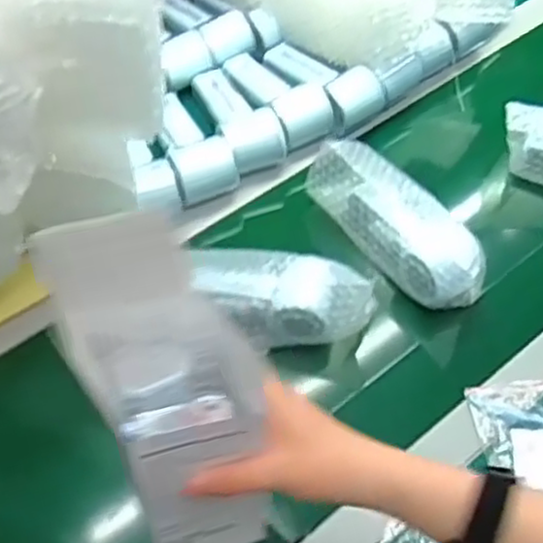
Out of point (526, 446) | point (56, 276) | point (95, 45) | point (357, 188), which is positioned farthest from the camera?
point (357, 188)

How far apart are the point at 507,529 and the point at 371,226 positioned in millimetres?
363

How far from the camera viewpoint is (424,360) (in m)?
0.731

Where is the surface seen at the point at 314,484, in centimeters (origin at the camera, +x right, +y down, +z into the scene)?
(2.4, 11.8, 38.8)

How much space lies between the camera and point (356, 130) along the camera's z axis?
2.648 feet

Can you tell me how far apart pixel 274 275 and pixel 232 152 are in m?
0.157

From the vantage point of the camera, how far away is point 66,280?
358 millimetres

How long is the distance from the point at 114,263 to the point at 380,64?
1.661ft

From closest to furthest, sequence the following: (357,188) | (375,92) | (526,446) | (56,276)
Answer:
(56,276)
(526,446)
(357,188)
(375,92)

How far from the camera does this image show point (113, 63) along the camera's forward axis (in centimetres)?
50.8

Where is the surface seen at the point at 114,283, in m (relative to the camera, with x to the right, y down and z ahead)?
(-0.078, 0.007, 0.367)

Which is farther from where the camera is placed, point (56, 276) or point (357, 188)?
point (357, 188)

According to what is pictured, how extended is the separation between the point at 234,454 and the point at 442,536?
12.4 cm

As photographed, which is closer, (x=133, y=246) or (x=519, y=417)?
(x=133, y=246)

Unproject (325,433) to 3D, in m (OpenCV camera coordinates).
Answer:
(0.031, 0.091, 0.393)

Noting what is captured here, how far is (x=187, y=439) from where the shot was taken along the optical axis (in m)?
0.381

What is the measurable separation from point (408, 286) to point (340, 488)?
318mm

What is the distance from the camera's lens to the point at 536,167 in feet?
2.447

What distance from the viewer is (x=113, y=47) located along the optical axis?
49.4cm

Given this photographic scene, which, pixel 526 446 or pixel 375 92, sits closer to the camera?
pixel 526 446

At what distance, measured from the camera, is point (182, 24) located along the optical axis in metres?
0.874

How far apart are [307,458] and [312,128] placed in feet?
1.502

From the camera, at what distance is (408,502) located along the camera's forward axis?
0.383 m
